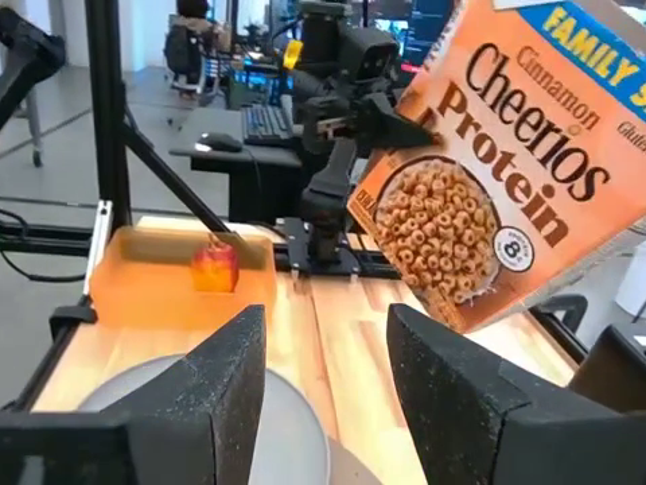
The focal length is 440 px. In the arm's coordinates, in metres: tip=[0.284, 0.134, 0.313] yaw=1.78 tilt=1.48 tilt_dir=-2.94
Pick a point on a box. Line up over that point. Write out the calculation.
Box: pixel (522, 162)
Spot straight below the gripper: below the image
Error right in the image ≈ 0.181 m
Error up in the image ≈ 0.260 m
Image right, in the arm's axes = (cos(yaw), sin(yaw)) = (cos(1.78), sin(1.78)) = (-0.208, 0.978)
Image up, in the arm's axes = (-sin(yaw), cos(yaw)) = (-0.978, -0.208)
Move = error right × image right + error up × image up = 0.181 × (-0.208, 0.978) + 0.260 × (-0.978, -0.208) = (-0.292, 0.123) m
Target = tip + move = (0.284, 0.134) + (-0.292, 0.123) = (-0.008, 0.257) m
Distance to move = √((-0.292)² + 0.123²) = 0.317 m
Lined up to begin with (within 0.02 m)? 0.317 ≥ 0.02, so no
